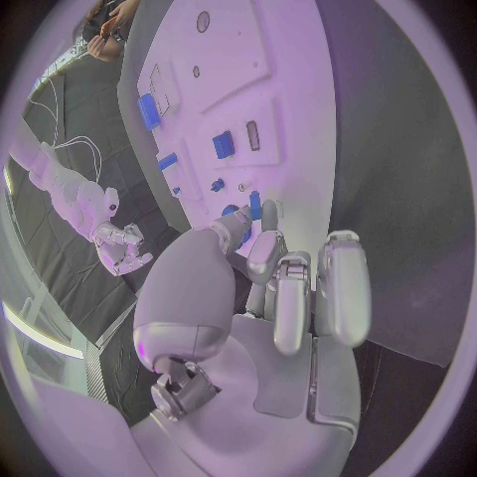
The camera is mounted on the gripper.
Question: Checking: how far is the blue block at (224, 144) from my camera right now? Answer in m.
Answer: 0.133 m.

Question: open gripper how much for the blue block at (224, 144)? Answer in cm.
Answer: 2.1 cm.

